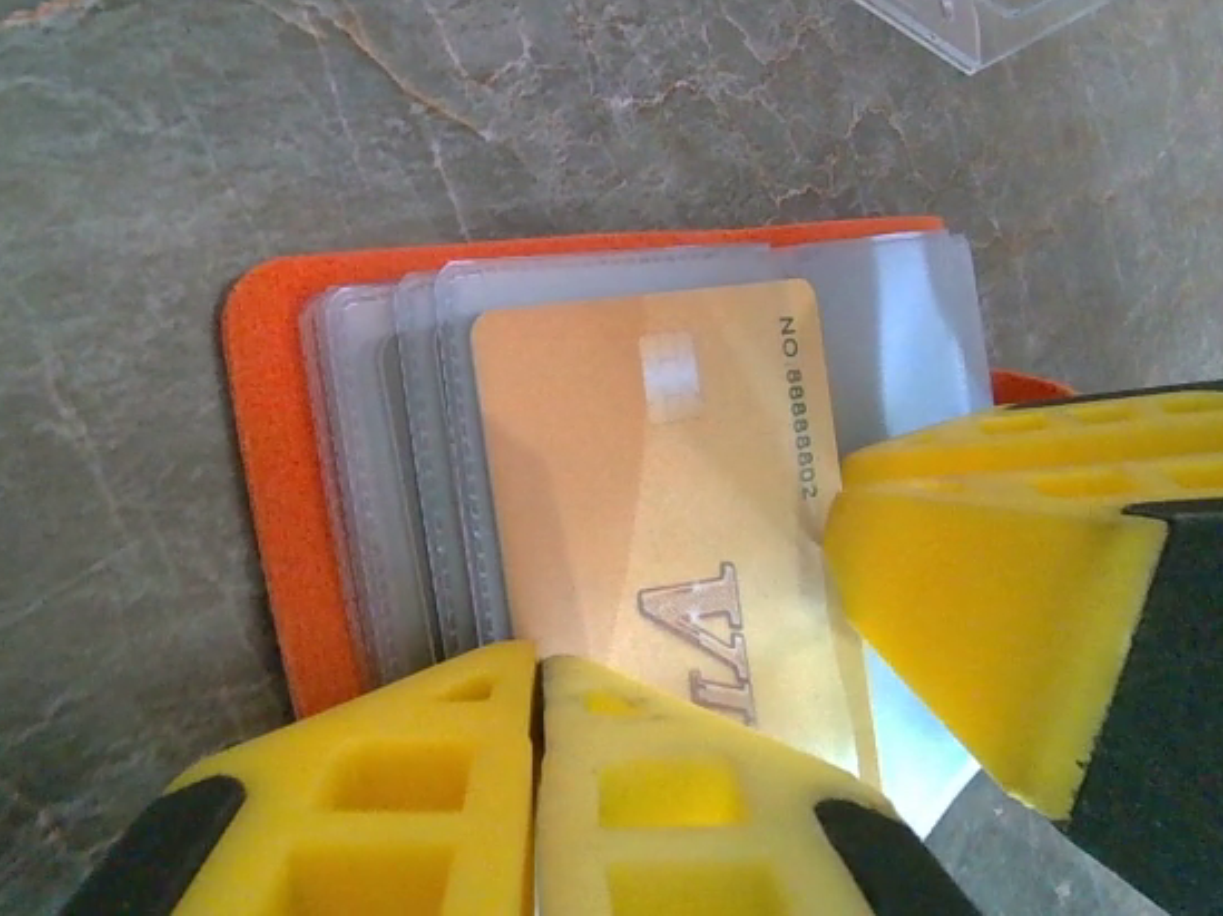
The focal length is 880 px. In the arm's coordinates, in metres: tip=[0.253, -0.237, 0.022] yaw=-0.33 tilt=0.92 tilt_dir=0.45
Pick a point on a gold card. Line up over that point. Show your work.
Gold card: at (651, 493)
Spot straight below the gripper: (469, 691)
Gap right in the picture ≈ 0.016 m
Gap up in the picture ≈ 0.022 m
Picture right, in the arm's axes = (cos(yaw), sin(yaw)) = (cos(-0.33), sin(-0.33)) = (0.946, -0.324)
Picture up, in the arm's axes = (-sin(yaw), cos(yaw)) = (0.324, 0.946)
Move = gap right × picture right + gap up × picture up = 0.016 × (0.946, -0.324) + 0.022 × (0.324, 0.946) = (0.022, 0.016) m
New position = tip + move = (0.253, -0.237) + (0.022, 0.016) = (0.275, -0.221) m
Distance to move = √(0.022² + 0.016²) = 0.027 m
Lined up to begin with (within 0.02 m)? 0.027 ≥ 0.02, so no
